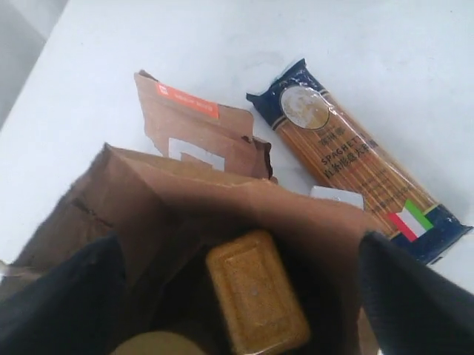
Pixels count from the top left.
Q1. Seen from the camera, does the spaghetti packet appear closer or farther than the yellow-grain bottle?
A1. farther

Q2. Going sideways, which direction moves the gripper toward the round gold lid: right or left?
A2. left

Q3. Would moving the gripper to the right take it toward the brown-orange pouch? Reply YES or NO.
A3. NO

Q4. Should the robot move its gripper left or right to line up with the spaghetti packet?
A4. right

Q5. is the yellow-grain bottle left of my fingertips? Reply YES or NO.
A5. NO

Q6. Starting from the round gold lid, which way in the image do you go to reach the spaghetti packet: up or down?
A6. up

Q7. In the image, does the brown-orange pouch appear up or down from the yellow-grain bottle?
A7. up

